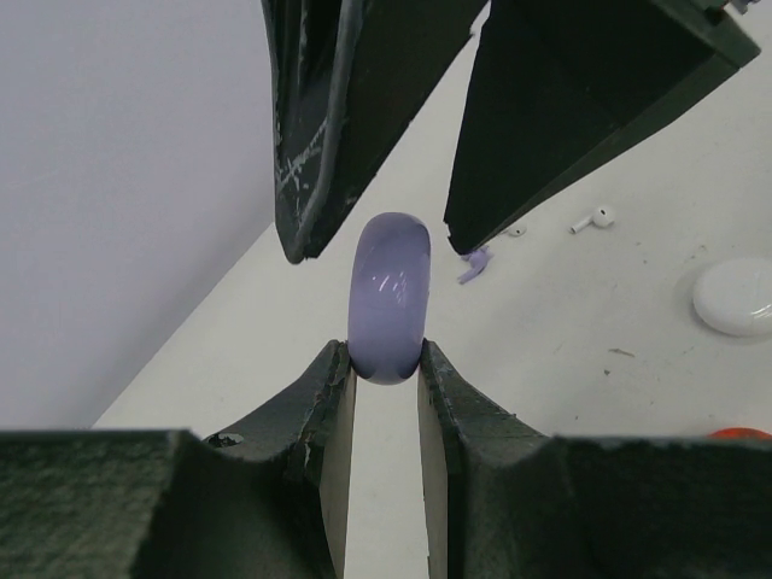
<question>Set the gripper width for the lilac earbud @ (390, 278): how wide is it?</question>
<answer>2.0 centimeters.</answer>
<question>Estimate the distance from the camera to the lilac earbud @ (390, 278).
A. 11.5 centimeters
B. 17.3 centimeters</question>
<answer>A. 11.5 centimeters</answer>
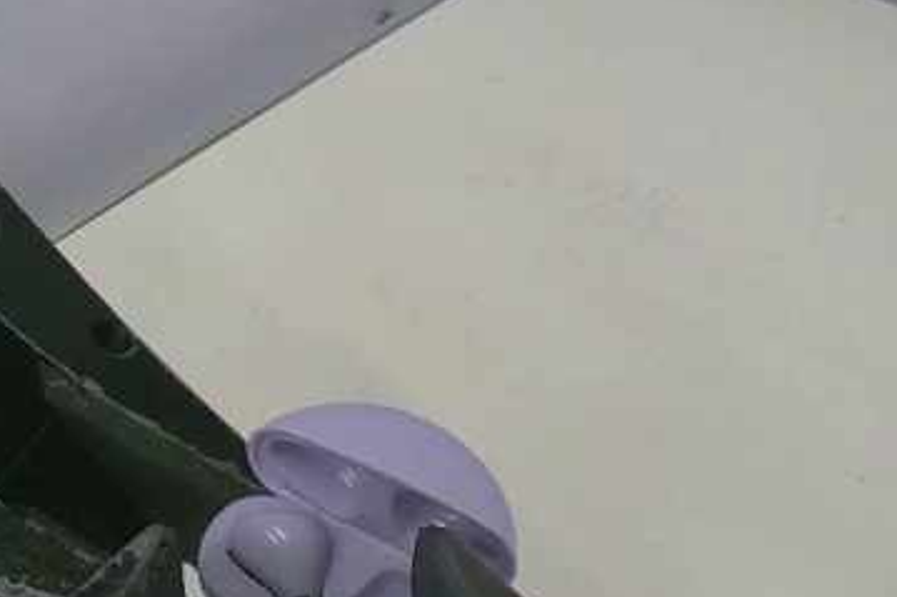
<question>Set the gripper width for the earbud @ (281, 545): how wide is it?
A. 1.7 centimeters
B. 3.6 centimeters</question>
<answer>A. 1.7 centimeters</answer>
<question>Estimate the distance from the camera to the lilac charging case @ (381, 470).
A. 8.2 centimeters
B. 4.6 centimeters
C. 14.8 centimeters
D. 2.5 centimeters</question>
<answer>C. 14.8 centimeters</answer>
